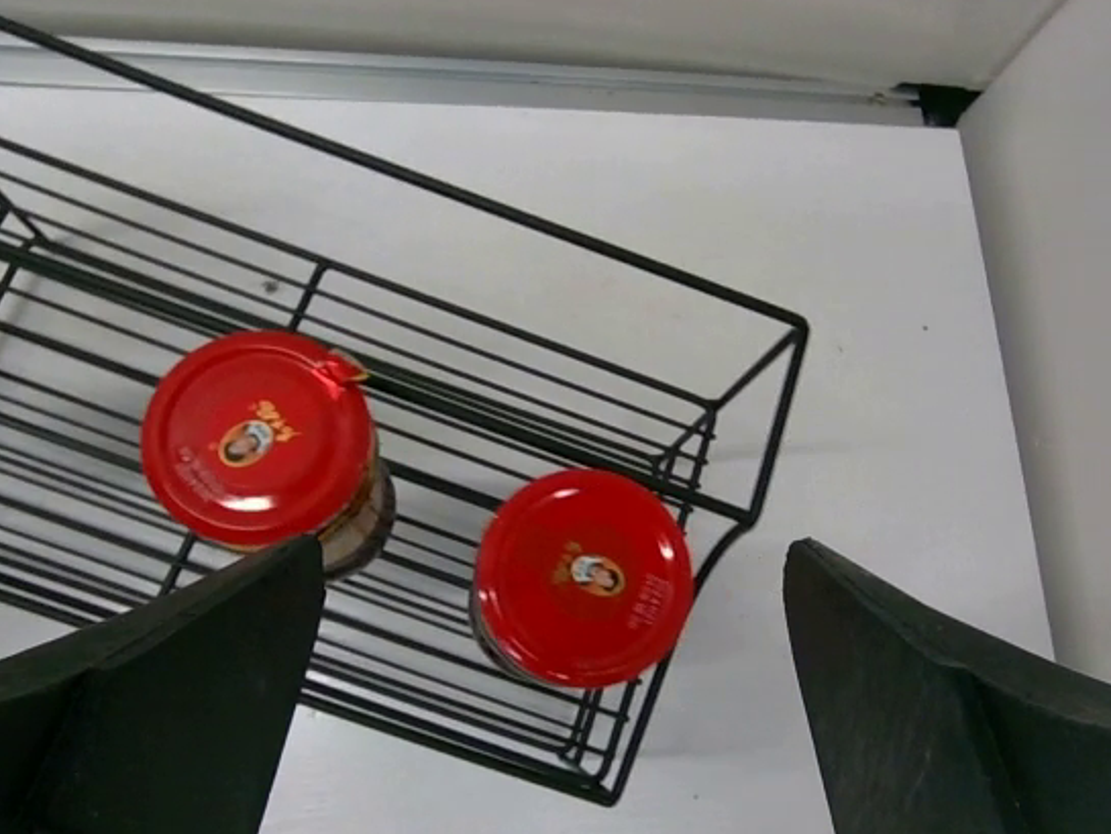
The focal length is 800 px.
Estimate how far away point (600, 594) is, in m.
0.24
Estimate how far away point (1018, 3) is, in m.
0.56
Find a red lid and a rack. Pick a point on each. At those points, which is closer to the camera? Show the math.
Red lid: pixel (584, 561), depth ≈ 24.1 cm
Rack: pixel (76, 280), depth ≈ 27.5 cm
Compare the depths: 24.1 < 27.5
Closer: red lid
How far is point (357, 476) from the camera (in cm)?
23.8
